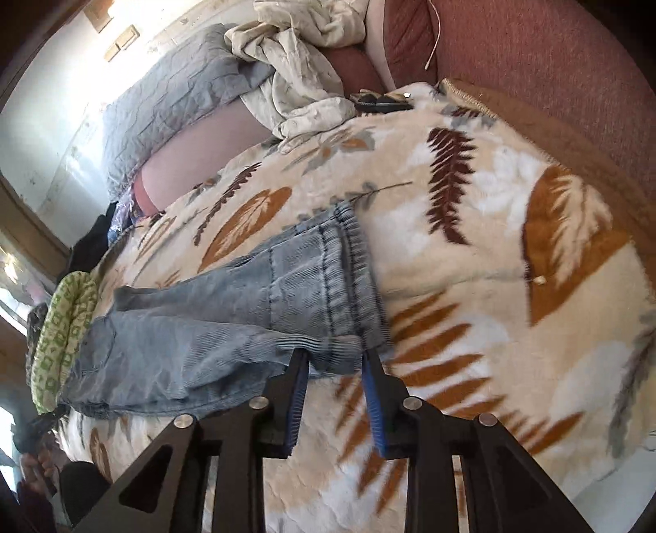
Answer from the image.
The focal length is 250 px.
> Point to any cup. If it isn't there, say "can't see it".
can't see it
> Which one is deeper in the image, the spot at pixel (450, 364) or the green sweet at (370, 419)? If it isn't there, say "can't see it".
can't see it
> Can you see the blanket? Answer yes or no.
Yes.
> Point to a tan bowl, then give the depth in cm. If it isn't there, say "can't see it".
can't see it
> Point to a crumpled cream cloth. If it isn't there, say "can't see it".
(304, 74)
